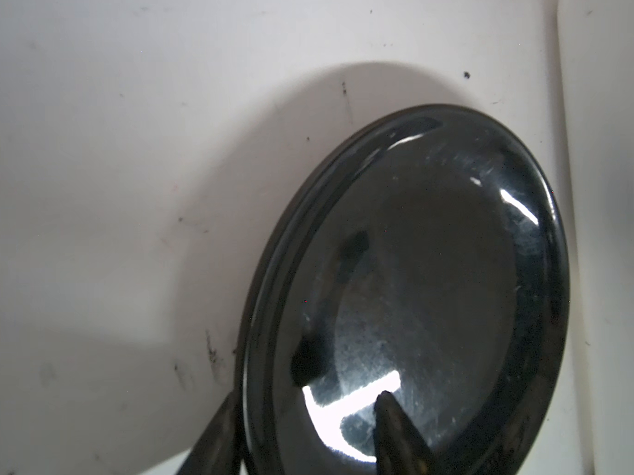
**Are the camera and the point at (75, 391) less than 200 millimeters apart?
(A) No (B) Yes**
(B)

**What's the camera depth reading for the point at (313, 413)?
(A) 100 millimeters (B) 52 millimeters**
(A)

**What is the depth value of the point at (524, 79)?
(A) 142 millimeters (B) 271 millimeters**
(A)

**Figure out the depth difference between the point at (633, 325) and the closer point at (15, 365)
(A) 78 millimeters (B) 38 millimeters**
(A)

**What's the z-distance of the point at (431, 144) from the camera?
(A) 105 millimeters (B) 225 millimeters (C) 480 millimeters (D) 49 millimeters**
(A)

